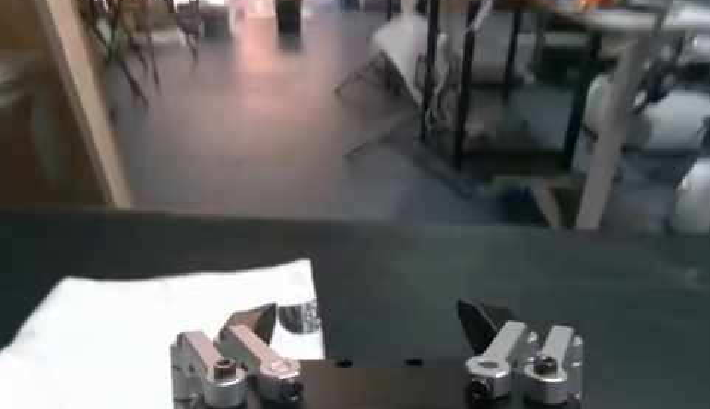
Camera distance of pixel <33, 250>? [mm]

391 millimetres

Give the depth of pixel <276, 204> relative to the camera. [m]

2.051 metres

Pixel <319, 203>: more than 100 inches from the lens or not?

no

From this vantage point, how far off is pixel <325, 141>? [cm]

259.4 centimetres

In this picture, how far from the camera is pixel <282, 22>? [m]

4.843 metres

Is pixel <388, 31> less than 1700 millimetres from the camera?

no

